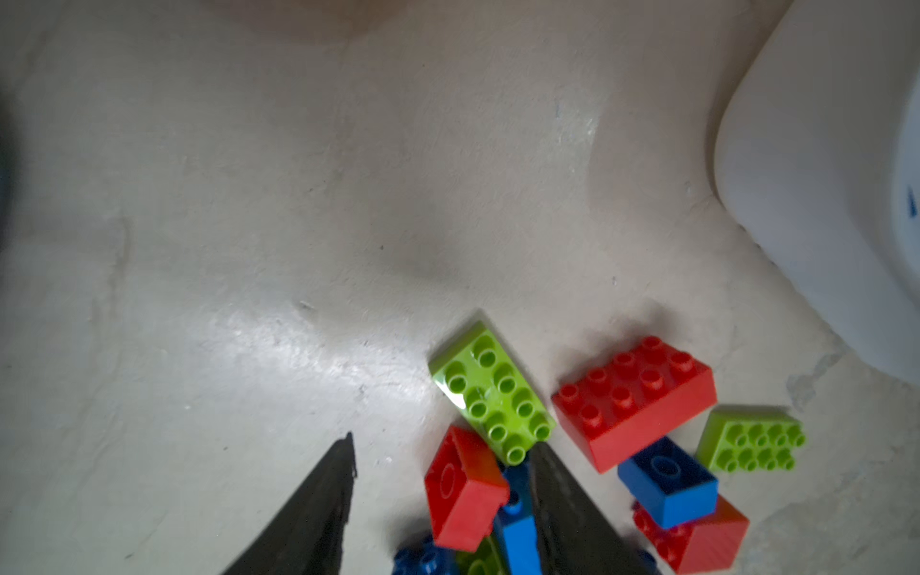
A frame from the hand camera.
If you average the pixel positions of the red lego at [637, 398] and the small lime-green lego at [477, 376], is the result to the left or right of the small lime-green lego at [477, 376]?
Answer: right
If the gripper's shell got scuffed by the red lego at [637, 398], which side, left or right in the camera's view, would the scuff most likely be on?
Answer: right
